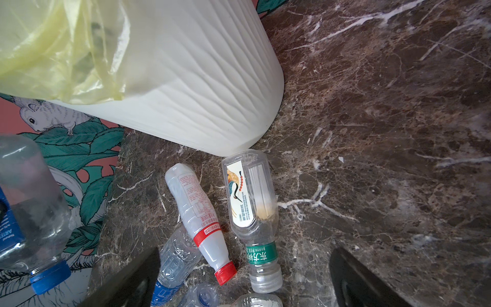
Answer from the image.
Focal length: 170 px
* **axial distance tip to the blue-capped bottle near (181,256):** 10.8 centimetres
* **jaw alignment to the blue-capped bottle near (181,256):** left: 9.5 centimetres / down: 15.4 centimetres
